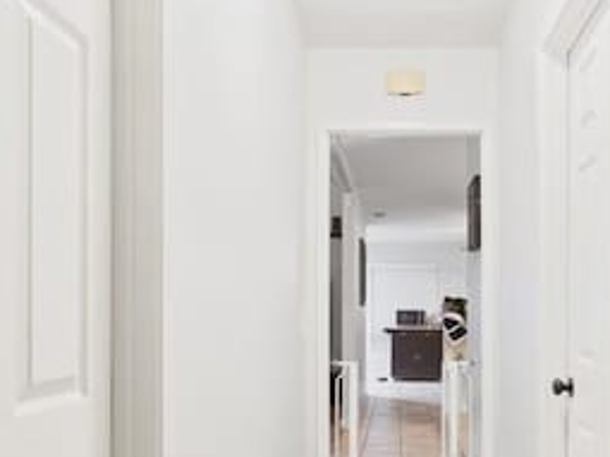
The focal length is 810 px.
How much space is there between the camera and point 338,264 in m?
7.73

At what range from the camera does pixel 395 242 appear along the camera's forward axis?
45.4ft

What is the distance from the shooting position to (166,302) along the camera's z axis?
1.45 meters

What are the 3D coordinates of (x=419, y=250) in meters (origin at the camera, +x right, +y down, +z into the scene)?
(2.05, 0.39, 14.15)

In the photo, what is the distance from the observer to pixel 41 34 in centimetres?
121

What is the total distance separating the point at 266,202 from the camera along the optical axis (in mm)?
2757

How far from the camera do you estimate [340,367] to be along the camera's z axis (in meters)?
4.63

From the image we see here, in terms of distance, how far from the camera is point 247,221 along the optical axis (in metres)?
2.38

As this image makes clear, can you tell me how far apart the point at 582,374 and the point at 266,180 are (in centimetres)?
120

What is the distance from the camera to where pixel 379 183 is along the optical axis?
781cm

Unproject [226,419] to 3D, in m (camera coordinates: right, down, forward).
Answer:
(-0.19, 0.47, 1.98)

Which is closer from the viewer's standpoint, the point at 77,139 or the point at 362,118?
the point at 77,139

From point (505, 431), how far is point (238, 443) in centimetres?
155

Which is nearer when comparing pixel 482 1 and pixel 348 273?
pixel 482 1

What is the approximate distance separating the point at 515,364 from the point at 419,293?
450 inches

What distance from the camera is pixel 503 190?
11.4ft

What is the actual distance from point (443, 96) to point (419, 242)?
10.0 m

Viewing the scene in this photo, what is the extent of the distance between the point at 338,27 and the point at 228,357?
2051 mm

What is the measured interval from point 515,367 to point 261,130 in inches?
52.0

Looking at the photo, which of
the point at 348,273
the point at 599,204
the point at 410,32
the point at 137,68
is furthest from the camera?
the point at 348,273

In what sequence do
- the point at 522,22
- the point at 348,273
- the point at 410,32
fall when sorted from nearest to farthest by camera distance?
the point at 522,22
the point at 410,32
the point at 348,273

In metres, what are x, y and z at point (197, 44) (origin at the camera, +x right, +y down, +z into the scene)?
(-0.21, -0.37, 1.78)

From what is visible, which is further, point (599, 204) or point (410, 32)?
point (410, 32)
